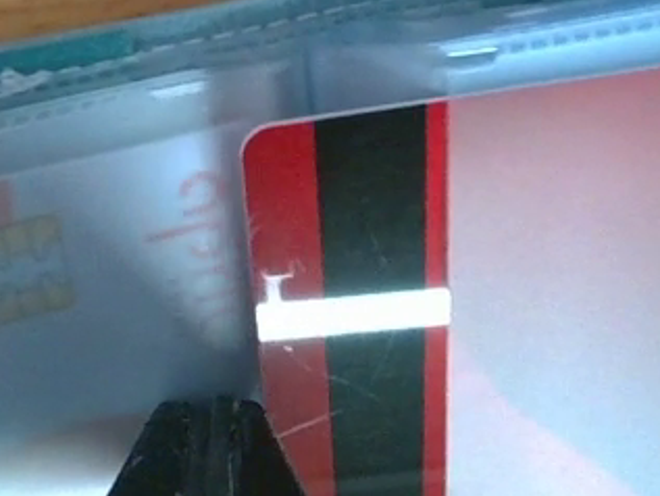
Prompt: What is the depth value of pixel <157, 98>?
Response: 7.6 cm.

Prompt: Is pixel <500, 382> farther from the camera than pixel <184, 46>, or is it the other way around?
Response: Pixel <500, 382>.

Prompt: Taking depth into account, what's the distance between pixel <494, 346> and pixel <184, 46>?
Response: 4.8 cm.

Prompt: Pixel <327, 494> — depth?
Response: 10.3 cm.

